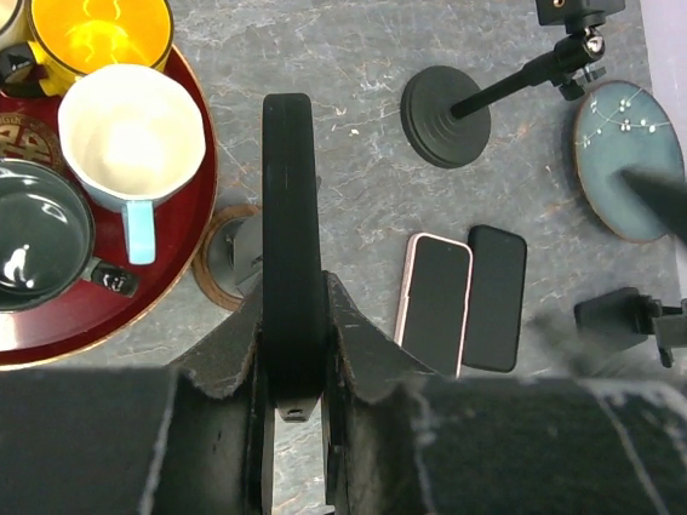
Does the small black block or the black handset @ (496, 297) sit farther from the camera?
A) the small black block
B) the black handset
A
Does the blue-grey plate or the red tray sit farther from the camera?
A) the red tray
B) the blue-grey plate
B
Does the blue handle or the black clamp holder sit farther from the camera?
A) the blue handle
B) the black clamp holder
B
Does the pink handset @ (435, 303) or the yellow cup sit farther from the camera?
A) the yellow cup
B) the pink handset
B
What's the as-the-crow-flies distance from the pink handset @ (435, 303) to the yellow cup @ (102, 12)?
A) 0.39 m
B) 0.26 m
A
How far does the phone lie from the point of view of this shot?
A) 0.22 m
B) 0.45 m
C) 0.11 m
C
I need the actual distance from the red tray @ (33, 339) to the black handset @ (496, 297), not the on-screen one.
A) 0.43 m
B) 0.85 m
C) 0.61 m
A
